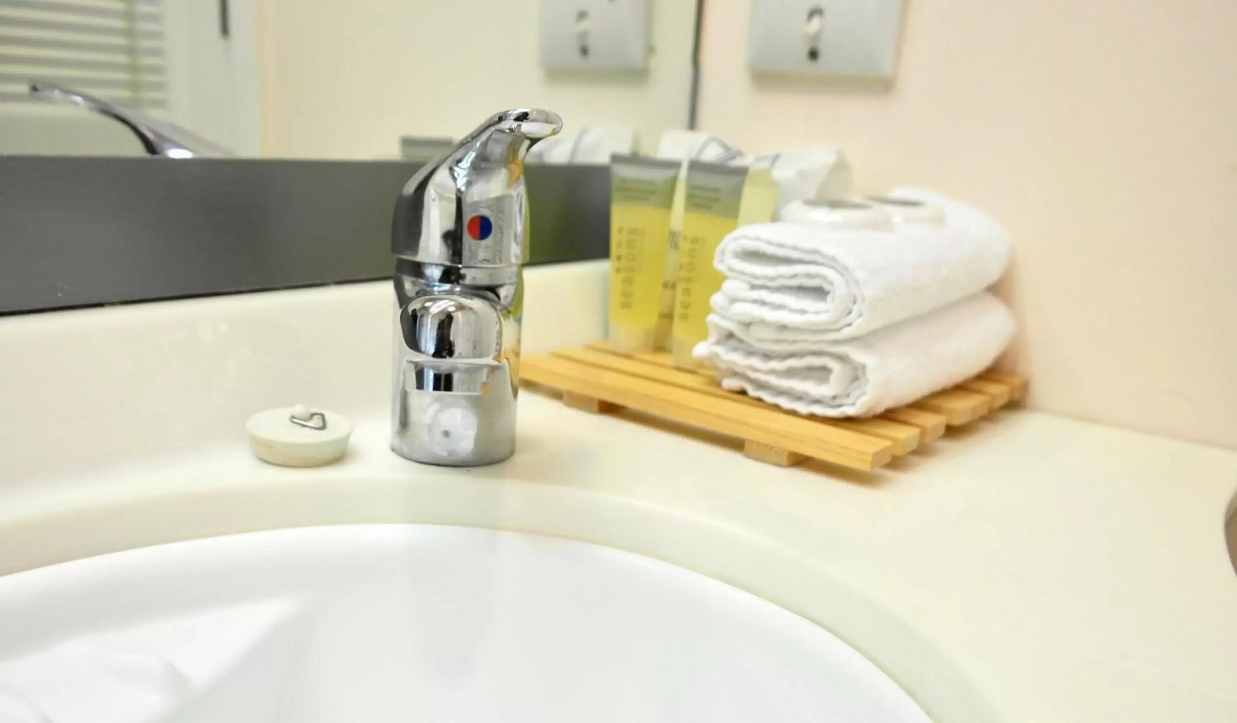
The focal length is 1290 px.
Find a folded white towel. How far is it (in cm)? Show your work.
Position in the image: (864, 362)
Edges: (720, 379), (1007, 342)
Span in pixels = √((1007 − 720)² + (379 − 342)²) = 289 px
True span ≈ 13.4 cm
Distance from the camera = focal length × true span ÷ span in pixels = 1290 × 13.4 ÷ 289 = 59.8 cm
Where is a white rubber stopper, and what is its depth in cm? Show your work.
Position in the image: (298, 437)
Edges: (249, 435), (349, 437)
Span in pixels = √((349 − 249)² + (437 − 435)²) = 100 px
True span ≈ 4.0 cm
Distance from the camera = focal length × true span ÷ span in pixels = 1290 × 4.0 ÷ 100 = 51.6 cm
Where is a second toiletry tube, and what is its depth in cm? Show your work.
Position in the image: (700, 250)
Edges: (680, 364), (718, 164)
Span in pixels = √((718 − 680)² + (364 − 164)²) = 204 px
True span ≈ 10.5 cm
Distance from the camera = focal length × true span ÷ span in pixels = 1290 × 10.5 ÷ 204 = 66.4 cm
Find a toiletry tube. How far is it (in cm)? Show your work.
Position in the image: (683, 155)
Edges: (658, 350), (698, 133)
Span in pixels = √((698 − 658)² + (350 − 133)²) = 221 px
True span ≈ 12.8 cm
Distance from the camera = focal length × true span ÷ span in pixels = 1290 × 12.8 ÷ 221 = 74.7 cm
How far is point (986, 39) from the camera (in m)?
0.664
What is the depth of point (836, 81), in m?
0.724
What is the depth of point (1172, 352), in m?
0.629
